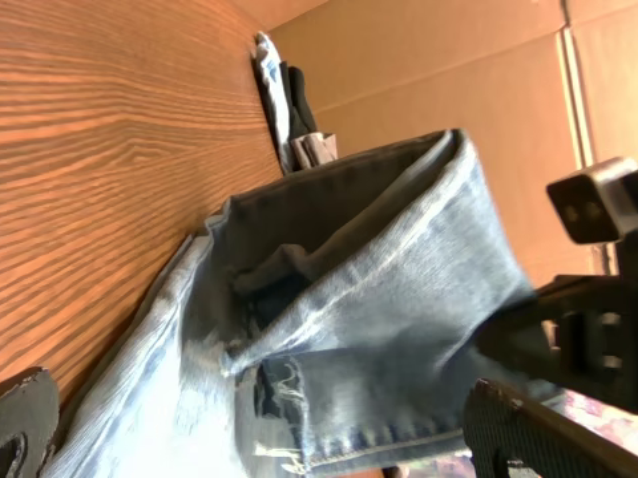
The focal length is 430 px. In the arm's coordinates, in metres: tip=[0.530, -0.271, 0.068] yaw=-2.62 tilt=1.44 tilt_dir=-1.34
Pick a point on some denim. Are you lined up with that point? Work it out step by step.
Denim: pixel (295, 367)
Where the gripper would land, going straight down: (10, 444)
Error right in the picture: about 0.127 m
Error up in the picture: about 0.080 m
Picture right, in the arm's axes = (cos(yaw), sin(yaw)) = (cos(-2.62), sin(-2.62)) = (-0.867, -0.498)
Picture up, in the arm's axes = (-sin(yaw), cos(yaw)) = (0.498, -0.867)
Move = error right * picture right + error up * picture up = 0.127 * (-0.867, -0.498) + 0.080 * (0.498, -0.867) = (-0.070, -0.133) m
Goal = tip + move = (0.530, -0.271) + (-0.070, -0.133) = (0.460, -0.404) m
Length of the move = sqrt((-0.070)^2 + (-0.133)^2) = 0.150 m
Lined up (within 0.02 m)? 0.150 >= 0.02, so no
